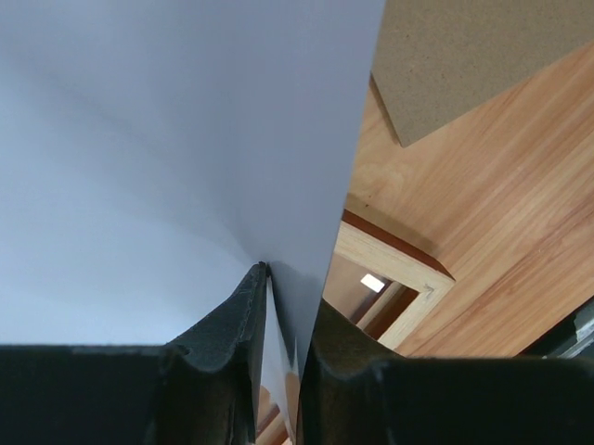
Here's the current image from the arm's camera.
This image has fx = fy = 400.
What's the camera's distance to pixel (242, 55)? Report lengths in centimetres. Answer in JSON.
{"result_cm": 14.6}
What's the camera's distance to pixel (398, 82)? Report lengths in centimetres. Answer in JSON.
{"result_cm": 16.4}
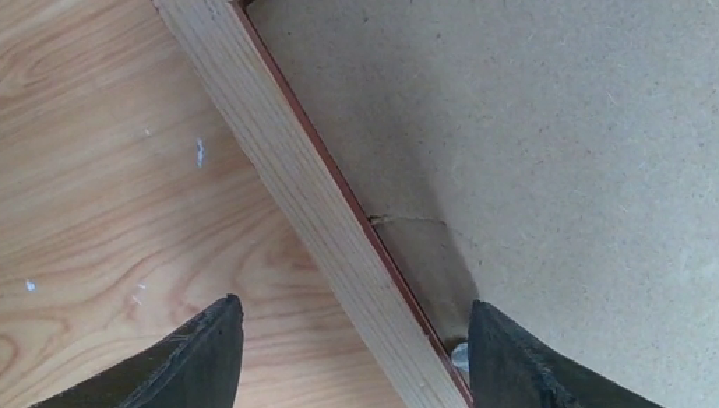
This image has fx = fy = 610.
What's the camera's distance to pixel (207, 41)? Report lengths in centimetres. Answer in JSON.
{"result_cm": 12.8}
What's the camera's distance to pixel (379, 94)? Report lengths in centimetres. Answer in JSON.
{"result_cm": 14.1}
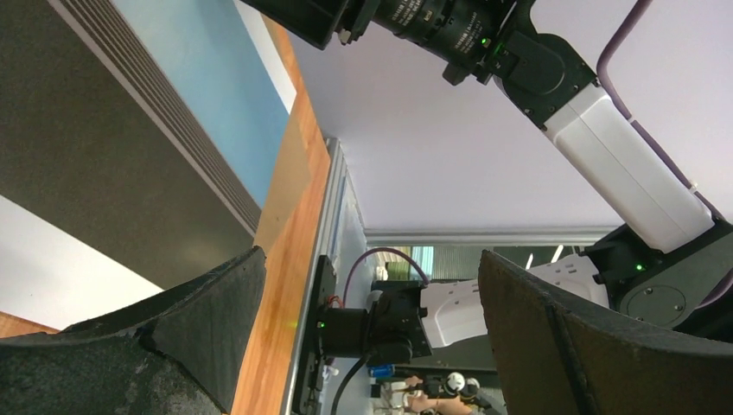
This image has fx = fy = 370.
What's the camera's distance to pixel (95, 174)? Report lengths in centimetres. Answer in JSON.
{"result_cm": 17.3}
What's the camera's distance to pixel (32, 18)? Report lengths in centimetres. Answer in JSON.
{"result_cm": 14.7}
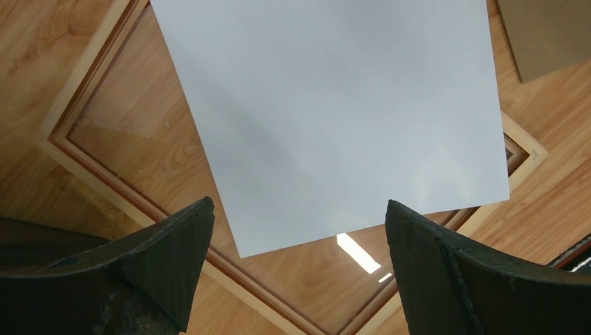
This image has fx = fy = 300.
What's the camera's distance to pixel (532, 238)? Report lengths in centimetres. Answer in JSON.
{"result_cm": 33.2}
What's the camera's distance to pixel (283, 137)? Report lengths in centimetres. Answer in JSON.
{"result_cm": 32.9}
